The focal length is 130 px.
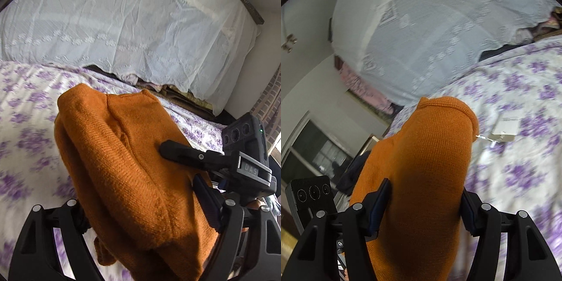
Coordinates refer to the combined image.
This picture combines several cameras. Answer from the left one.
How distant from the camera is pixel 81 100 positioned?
102mm

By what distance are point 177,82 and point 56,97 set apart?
62.0 centimetres

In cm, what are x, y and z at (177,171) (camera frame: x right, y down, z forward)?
(3.4, 2.9, 11.8)

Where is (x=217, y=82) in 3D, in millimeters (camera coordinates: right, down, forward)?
(523, -411, 749)

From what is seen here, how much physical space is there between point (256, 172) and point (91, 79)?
1.872ft

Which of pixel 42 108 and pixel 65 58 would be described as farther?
pixel 65 58

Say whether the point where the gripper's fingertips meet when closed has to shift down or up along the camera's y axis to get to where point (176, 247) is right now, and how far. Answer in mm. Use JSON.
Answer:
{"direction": "down", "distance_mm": 40}

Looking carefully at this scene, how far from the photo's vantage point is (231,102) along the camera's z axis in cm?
87.2

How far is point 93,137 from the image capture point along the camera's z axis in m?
0.087

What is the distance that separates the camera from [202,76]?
0.685 meters

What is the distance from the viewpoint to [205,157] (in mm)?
113

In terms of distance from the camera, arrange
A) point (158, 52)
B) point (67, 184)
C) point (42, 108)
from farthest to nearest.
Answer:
point (158, 52), point (42, 108), point (67, 184)

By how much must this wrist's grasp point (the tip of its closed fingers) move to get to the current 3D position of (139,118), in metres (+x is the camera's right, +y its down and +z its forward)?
(-0.011, -0.060, 0.011)

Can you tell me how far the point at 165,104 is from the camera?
56.6 centimetres

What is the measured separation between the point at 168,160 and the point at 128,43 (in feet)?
2.136

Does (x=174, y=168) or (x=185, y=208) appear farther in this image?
(x=174, y=168)

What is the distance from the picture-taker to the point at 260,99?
0.632 meters

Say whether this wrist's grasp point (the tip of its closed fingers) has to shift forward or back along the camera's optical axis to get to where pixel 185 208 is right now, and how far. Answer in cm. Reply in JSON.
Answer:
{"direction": "back", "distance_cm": 3.8}

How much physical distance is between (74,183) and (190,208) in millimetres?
92

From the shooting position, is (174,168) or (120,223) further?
(174,168)

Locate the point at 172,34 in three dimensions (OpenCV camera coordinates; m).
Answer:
(0.152, -0.556, 0.514)

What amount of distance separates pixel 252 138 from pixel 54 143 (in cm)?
32.2

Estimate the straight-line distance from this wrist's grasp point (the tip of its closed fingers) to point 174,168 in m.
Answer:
0.026

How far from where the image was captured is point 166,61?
1.990 ft

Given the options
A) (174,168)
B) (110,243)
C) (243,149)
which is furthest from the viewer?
(243,149)

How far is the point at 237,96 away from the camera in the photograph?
0.819 m

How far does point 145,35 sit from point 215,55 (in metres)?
0.457
